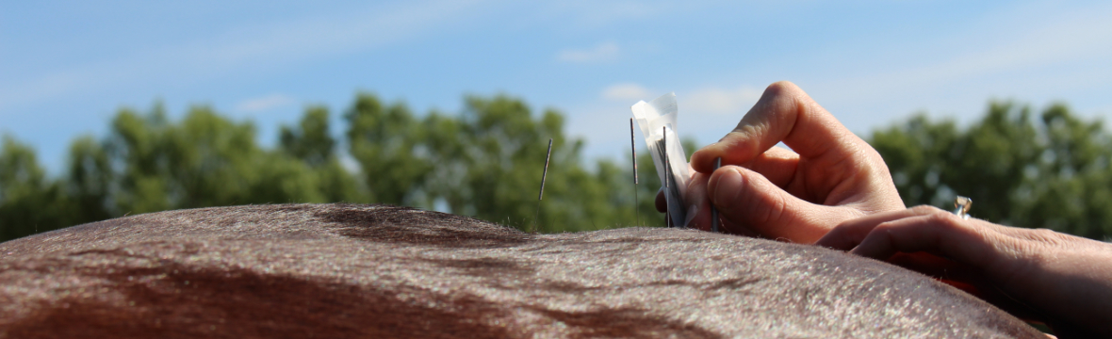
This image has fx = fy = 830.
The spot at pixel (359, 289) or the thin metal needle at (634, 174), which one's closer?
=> the spot at pixel (359, 289)
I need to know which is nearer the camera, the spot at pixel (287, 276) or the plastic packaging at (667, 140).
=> the spot at pixel (287, 276)
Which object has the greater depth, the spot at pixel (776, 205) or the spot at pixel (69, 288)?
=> the spot at pixel (776, 205)
